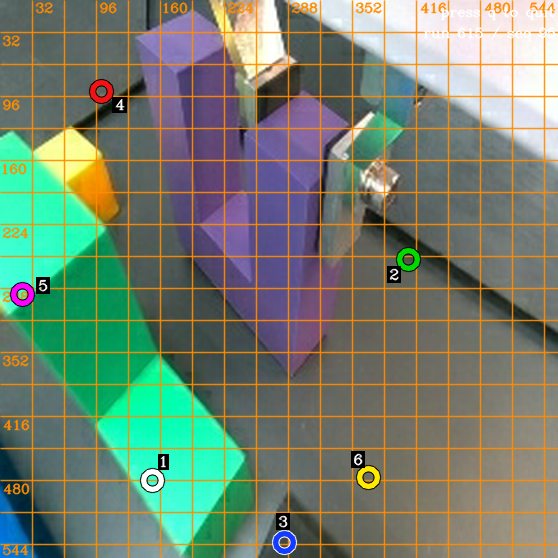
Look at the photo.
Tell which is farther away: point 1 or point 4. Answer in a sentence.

Point 4, it's more distant.

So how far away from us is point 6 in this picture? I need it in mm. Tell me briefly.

169 mm.

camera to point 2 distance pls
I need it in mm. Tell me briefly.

Estimated at 234 mm.

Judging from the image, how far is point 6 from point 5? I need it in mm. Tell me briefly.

Best guess: 148 mm.

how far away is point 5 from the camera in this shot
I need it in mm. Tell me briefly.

96 mm from the camera.

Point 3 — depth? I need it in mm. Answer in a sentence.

Its depth is about 129 mm.

